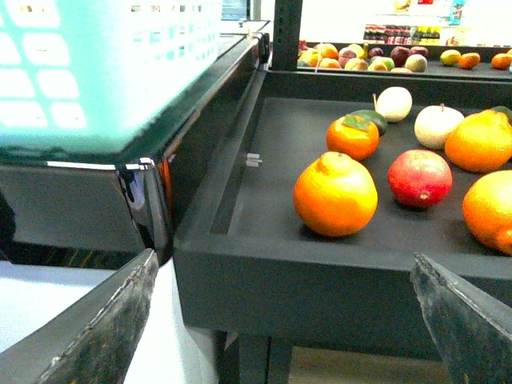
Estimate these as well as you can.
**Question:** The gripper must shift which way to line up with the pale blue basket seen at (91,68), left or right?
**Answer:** Left!

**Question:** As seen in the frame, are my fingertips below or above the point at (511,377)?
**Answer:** The fingertips appear above the point at (511,377) in the frame.

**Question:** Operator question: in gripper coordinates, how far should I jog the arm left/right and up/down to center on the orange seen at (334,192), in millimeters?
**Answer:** Go 72 mm to the right and 91 mm down.

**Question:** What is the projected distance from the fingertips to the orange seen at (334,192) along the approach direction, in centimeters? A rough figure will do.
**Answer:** Around 21 cm to go.

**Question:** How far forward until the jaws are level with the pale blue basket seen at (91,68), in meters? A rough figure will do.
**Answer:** 0.09 m along the approach axis.

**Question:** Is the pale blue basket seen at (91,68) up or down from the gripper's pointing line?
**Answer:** Go up.

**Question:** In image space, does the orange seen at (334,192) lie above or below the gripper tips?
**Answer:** In the photo, the orange seen at (334,192) is above the gripper tips.

